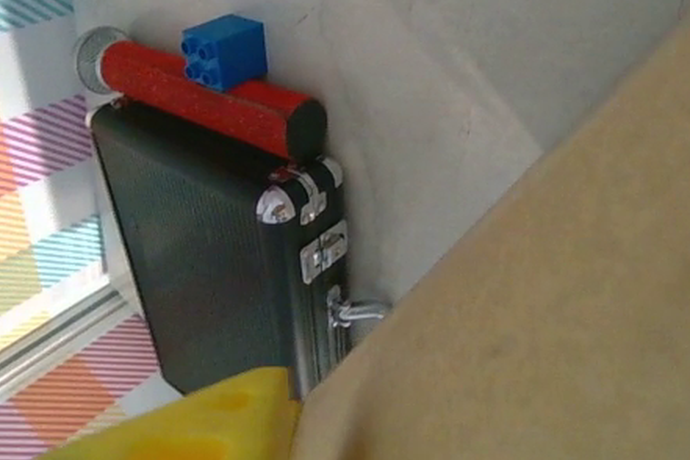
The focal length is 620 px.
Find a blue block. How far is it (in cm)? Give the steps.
Pixel: (224, 47)
Endpoints: (186, 58), (265, 47)
Span in the image = sqrt((265 - 186)**2 + (58 - 47)**2) = 80 px
Real span ~ 4.8 cm
Depth = focal length * real span / span in the image = 620 * 4.8 / 80 = 37.2 cm
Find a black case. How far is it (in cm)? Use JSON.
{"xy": [235, 235], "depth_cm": 37.1}
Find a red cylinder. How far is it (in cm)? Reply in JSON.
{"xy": [277, 119], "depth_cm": 34.7}
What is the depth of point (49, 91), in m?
0.57
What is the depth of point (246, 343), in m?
0.43
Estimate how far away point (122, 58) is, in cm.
43.2
